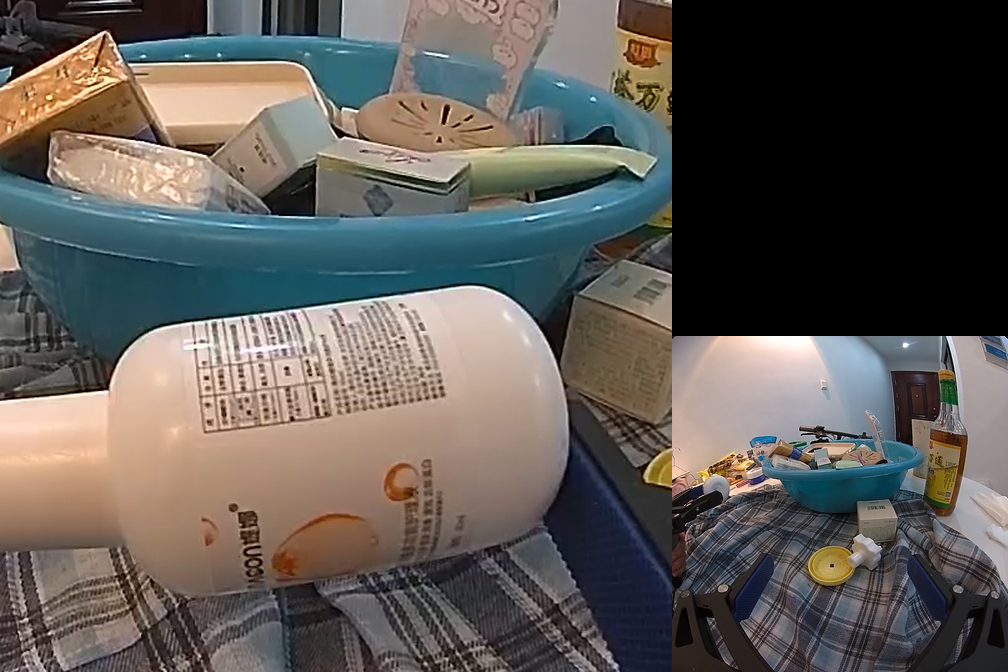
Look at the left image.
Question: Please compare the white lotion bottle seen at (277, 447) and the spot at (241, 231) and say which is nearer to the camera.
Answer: The white lotion bottle seen at (277, 447)

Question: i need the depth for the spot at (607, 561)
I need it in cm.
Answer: 8.9 cm

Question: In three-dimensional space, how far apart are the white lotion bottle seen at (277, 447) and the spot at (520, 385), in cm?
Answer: 3.1 cm

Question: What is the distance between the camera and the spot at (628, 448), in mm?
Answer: 289 mm

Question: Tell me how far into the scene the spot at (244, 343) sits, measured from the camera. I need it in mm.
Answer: 95 mm

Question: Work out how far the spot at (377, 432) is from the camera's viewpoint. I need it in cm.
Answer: 9.1 cm

